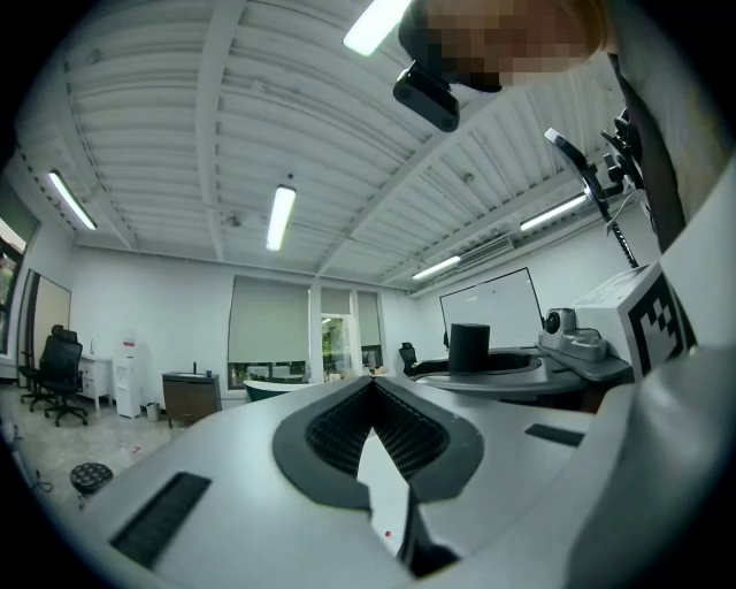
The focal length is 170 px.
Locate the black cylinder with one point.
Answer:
(468, 346)

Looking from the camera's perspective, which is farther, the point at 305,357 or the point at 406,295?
the point at 406,295

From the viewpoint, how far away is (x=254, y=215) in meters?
1.823

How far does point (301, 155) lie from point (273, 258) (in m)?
2.197

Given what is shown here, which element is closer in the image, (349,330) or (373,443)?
(373,443)

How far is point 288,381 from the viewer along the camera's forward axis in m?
2.949

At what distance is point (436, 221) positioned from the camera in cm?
258.8

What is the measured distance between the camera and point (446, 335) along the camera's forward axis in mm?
2275

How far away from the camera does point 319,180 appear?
170.2 centimetres

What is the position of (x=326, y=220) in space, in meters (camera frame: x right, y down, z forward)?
(-0.629, -1.029, 2.367)

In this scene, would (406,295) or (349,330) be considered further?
(406,295)

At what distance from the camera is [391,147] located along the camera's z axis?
1419 millimetres

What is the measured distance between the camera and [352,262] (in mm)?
3719

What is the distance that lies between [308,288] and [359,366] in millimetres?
2060

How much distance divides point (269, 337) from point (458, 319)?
3.197 meters

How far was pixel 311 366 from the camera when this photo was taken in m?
3.165

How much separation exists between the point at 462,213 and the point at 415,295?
2.980 meters

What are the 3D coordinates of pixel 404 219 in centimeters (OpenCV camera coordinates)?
(52.0, -110.1, 250.4)
